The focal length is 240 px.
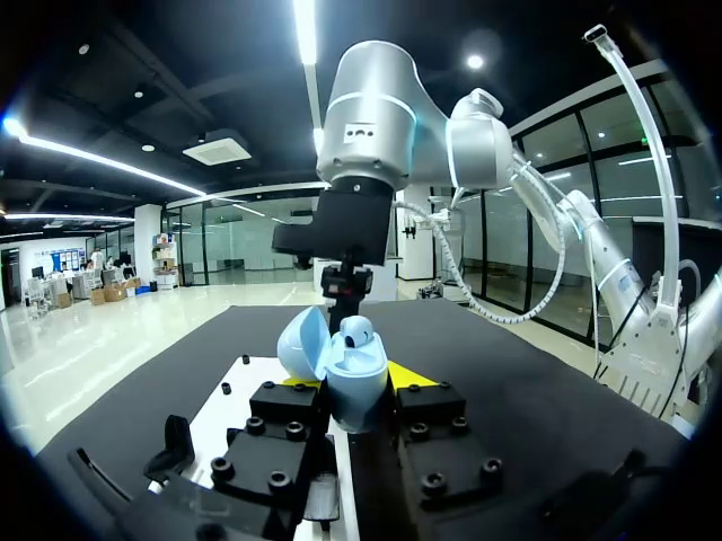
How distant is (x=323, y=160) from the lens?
0.201m

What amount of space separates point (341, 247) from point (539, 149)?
3.157 m

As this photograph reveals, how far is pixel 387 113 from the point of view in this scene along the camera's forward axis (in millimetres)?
182

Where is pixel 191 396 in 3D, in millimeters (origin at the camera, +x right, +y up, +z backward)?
(-214, -150, -206)

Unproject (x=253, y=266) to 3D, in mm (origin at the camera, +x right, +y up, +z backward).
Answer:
(-2445, 176, -4819)

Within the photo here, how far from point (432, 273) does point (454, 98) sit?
125.10 inches

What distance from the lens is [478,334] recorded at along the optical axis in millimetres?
415

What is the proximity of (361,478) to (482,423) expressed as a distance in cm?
12.7

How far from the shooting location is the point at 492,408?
19.8 cm

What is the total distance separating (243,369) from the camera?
28.4 cm

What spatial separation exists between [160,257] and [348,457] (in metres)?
6.489

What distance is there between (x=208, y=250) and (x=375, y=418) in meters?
5.934

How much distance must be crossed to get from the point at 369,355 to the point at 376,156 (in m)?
0.158

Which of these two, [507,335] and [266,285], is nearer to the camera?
[507,335]

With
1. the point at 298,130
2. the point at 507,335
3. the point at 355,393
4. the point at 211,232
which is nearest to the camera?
the point at 355,393

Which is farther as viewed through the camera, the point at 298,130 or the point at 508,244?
the point at 298,130

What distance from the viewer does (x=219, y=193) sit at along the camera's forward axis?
467.8 cm

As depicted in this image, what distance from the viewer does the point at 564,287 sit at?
1.957m

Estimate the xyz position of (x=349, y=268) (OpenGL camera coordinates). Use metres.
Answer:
(-0.013, 0.005, -0.193)

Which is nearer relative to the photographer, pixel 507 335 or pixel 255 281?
pixel 507 335

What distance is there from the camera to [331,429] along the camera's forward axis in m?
0.186

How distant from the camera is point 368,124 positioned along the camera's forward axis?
0.595 feet

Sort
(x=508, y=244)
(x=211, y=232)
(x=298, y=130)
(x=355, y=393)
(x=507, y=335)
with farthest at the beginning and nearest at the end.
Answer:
(x=211, y=232), (x=298, y=130), (x=508, y=244), (x=507, y=335), (x=355, y=393)
